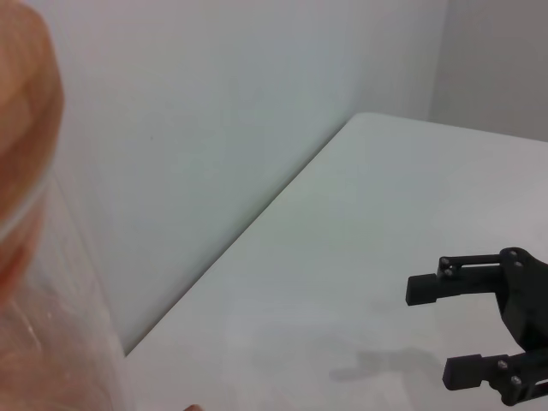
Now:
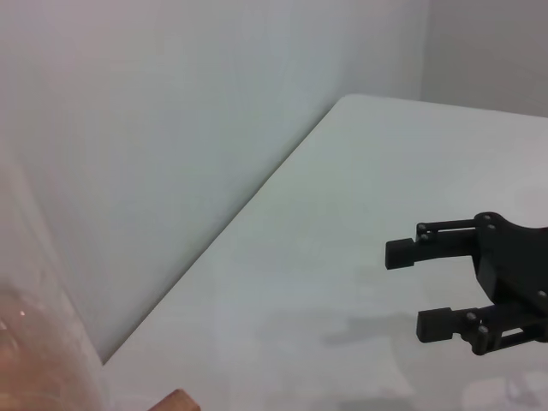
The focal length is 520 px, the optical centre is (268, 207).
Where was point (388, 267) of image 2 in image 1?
[409, 303]
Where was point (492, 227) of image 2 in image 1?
[519, 264]
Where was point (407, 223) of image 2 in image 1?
[420, 249]
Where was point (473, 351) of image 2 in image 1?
[503, 400]
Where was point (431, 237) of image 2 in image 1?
[455, 273]
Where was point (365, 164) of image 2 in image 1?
[378, 186]
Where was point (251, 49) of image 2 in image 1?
[268, 63]
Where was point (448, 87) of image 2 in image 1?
[460, 109]
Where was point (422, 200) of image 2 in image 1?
[436, 226]
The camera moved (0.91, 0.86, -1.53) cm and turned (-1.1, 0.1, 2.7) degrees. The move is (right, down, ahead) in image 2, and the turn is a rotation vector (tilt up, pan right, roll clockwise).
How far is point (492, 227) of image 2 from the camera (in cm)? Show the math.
Same point in image 1: (519, 264)
Lens distortion: small
With the camera's turn undone = (519, 264) rotated by (1.1, -0.1, -2.7) degrees = (520, 242)
Disparity in x = 520 − 492 = 28 px
Pixels from centre = 520 − 268 = 252 px
Depth = (focal length × move right − pixels from centre × move ahead) ÷ disparity = (520 × 0.91 − 252 × (-1.53)) ÷ 28 = (473.2 − (-385.56)) ÷ 28 = 858.76 ÷ 28 = 30.7 cm
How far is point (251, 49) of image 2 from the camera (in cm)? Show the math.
Same point in image 1: (268, 63)
Lens distortion: small
With the camera's turn undone = (268, 63) rotated by (1.1, -0.1, -2.7) degrees = (260, 52)
Disparity in x = 260 − 251 = 9 px, too small to triangulate
Depth ≈ 53.1 cm
